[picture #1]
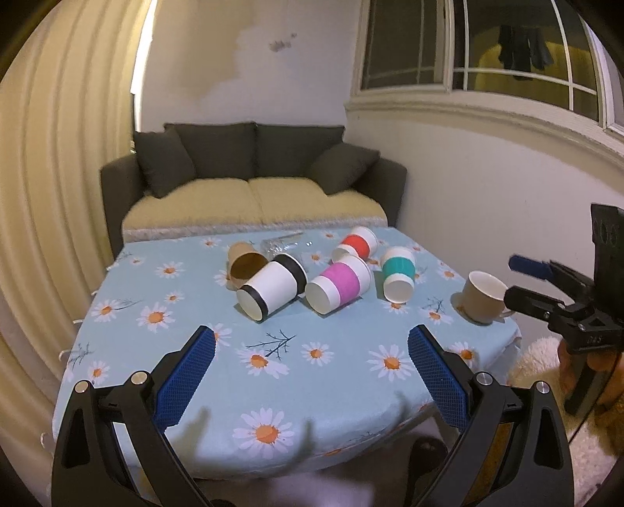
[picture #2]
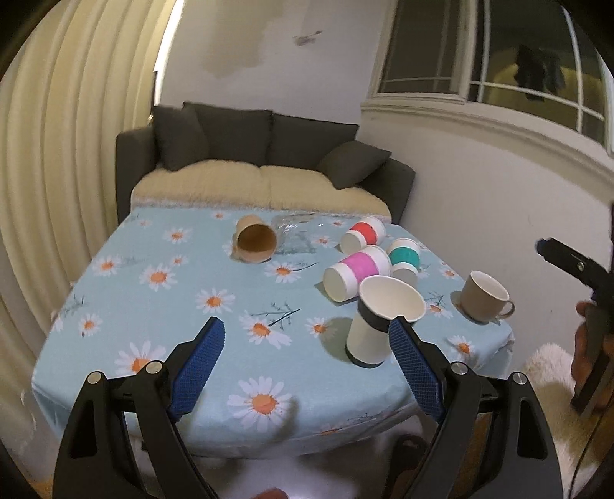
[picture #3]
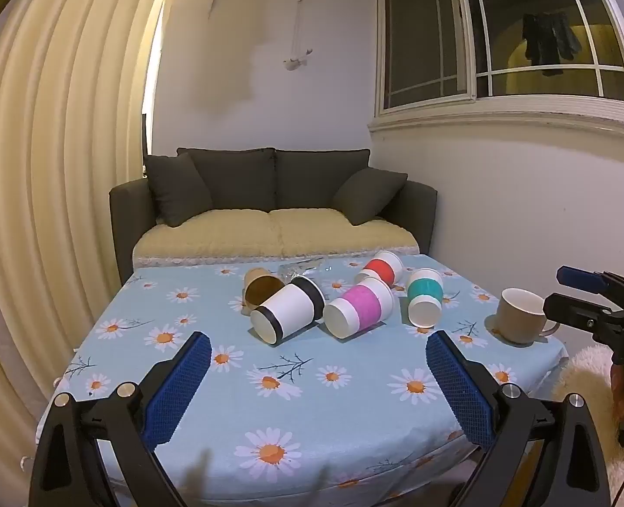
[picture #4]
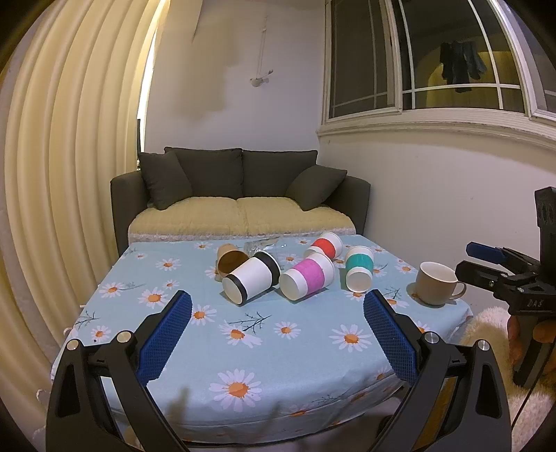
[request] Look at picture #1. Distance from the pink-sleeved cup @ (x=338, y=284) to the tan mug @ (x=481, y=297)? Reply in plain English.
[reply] The straight-line distance between the tan mug @ (x=481, y=297) and the pink-sleeved cup @ (x=338, y=284) is 10.1 inches.
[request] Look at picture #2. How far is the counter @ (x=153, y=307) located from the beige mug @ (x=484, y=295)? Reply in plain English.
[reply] Straight-line distance, the counter @ (x=153, y=307) to the beige mug @ (x=484, y=295): 20.3 inches.
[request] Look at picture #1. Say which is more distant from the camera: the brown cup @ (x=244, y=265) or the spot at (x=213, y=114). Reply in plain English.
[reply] Of the brown cup @ (x=244, y=265) and the spot at (x=213, y=114), the one sitting further away is the spot at (x=213, y=114).
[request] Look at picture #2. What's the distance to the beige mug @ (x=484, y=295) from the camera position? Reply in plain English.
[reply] The depth of the beige mug @ (x=484, y=295) is 13.0 inches.
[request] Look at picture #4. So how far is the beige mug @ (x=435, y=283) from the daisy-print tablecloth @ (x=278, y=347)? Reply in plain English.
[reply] Measured point to point, the beige mug @ (x=435, y=283) and the daisy-print tablecloth @ (x=278, y=347) are 12.6 inches apart.
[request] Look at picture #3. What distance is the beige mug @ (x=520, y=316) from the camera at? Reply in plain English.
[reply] The distance between the lens and the beige mug @ (x=520, y=316) is 12.3 inches.
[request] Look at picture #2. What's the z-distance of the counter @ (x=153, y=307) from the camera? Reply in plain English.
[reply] From where the picture was taken, the counter @ (x=153, y=307) is about 9.9 inches away.
